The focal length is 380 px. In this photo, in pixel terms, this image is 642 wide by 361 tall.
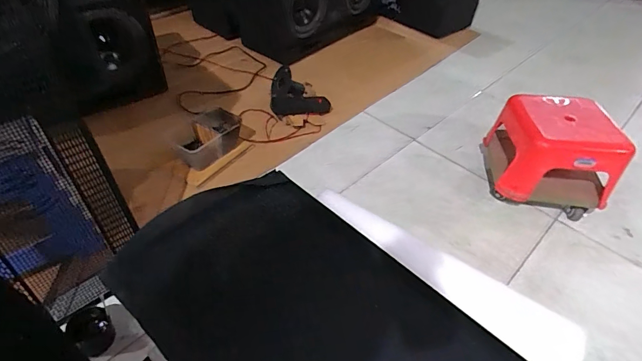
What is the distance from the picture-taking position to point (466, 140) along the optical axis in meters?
1.059

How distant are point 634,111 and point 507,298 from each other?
3.756ft

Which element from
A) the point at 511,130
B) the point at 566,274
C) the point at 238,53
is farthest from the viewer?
the point at 238,53

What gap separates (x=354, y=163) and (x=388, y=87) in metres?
0.425

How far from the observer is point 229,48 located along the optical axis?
4.224 feet

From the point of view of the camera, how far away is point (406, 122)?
3.630ft

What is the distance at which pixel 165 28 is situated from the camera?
1.293 meters

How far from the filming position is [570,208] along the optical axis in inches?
34.16

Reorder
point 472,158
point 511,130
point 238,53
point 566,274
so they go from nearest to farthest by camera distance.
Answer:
1. point 566,274
2. point 511,130
3. point 472,158
4. point 238,53

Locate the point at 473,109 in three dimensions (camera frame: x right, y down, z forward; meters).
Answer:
(0.463, -0.214, 1.166)

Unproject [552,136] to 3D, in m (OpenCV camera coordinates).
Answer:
(0.472, -0.089, 0.789)

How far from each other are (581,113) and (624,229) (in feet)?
0.909

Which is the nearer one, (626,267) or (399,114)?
(626,267)

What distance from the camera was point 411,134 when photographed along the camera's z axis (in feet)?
3.500

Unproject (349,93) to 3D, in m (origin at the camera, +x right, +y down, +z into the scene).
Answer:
(0.089, -0.277, 1.217)

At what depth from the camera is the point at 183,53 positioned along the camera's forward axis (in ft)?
4.095

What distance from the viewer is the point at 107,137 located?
0.972m

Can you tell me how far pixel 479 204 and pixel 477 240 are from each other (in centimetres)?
10.4

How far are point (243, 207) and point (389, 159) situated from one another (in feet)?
1.987

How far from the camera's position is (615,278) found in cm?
77.7

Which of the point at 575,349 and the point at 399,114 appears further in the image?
the point at 399,114

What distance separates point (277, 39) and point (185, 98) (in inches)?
16.32

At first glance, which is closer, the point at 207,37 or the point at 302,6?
the point at 302,6
